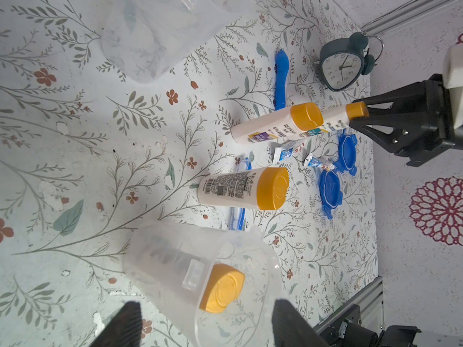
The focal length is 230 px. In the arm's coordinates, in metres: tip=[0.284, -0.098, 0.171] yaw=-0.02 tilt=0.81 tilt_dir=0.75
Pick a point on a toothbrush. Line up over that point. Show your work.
Toothbrush: pixel (237, 215)
Going straight down, the gripper lands at: (112, 246)
Offset right in the picture ≈ 0.167 m
Offset up in the picture ≈ 0.021 m
Picture right, in the arm's axes = (cos(yaw), sin(yaw)) = (cos(-0.02), sin(-0.02)) = (1.000, -0.020)
Picture up, in the arm's axes = (-sin(yaw), cos(yaw)) = (0.020, 1.000)
Move = offset right * picture right + offset up * picture up = 0.167 * (1.000, -0.020) + 0.021 * (0.020, 1.000) = (0.167, 0.018) m
New position = tip + move = (0.284, -0.098) + (0.167, 0.018) = (0.451, -0.080) m
Distance to move = sqrt(0.167^2 + 0.018^2) = 0.168 m
Lined up to begin with (within 0.02 m)? 0.168 >= 0.02, so no
